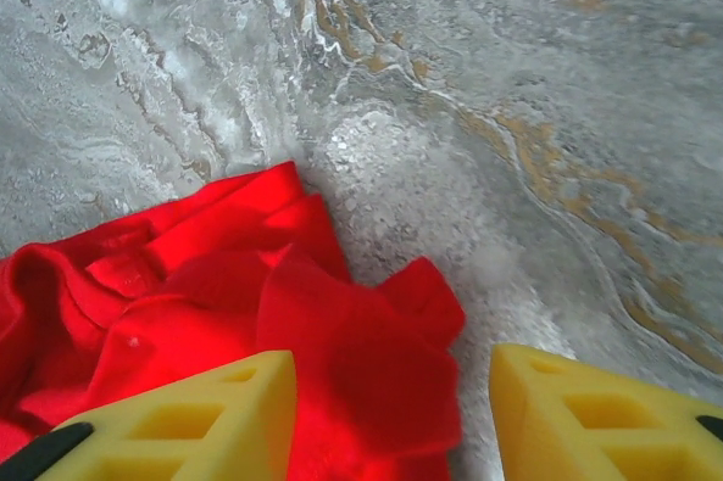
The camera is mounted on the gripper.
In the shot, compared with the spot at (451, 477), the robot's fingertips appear higher.
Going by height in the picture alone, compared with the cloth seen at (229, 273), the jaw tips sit lower.
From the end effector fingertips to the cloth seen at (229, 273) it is 6 centimeters.
